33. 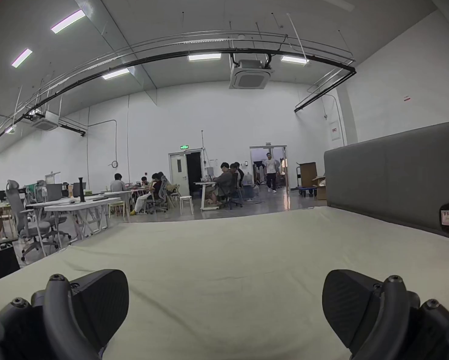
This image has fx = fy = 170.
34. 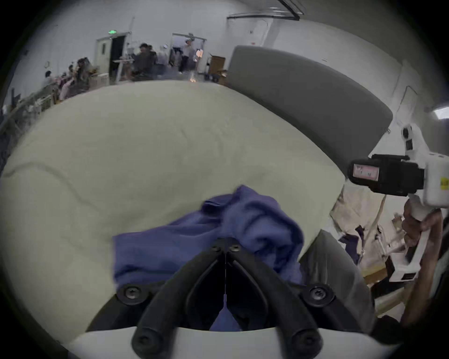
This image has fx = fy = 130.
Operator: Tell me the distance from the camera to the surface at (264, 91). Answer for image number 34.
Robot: 0.87 metres.
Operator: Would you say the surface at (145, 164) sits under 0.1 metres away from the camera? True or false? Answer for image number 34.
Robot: False.
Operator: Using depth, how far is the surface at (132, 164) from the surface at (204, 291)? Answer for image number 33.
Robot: 7.74 metres.
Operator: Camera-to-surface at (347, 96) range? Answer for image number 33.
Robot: 6.24 metres.
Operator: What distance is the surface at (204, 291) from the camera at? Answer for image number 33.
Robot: 0.44 metres.
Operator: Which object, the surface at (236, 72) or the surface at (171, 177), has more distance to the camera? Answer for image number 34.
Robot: The surface at (236, 72).
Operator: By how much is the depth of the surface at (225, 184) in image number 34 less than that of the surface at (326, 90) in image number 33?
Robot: 4.70 metres.
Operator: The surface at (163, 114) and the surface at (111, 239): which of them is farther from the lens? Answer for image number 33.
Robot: The surface at (163, 114).
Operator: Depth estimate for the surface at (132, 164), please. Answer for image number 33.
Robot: 6.97 metres.
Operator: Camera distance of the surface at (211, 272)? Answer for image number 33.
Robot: 0.56 metres.
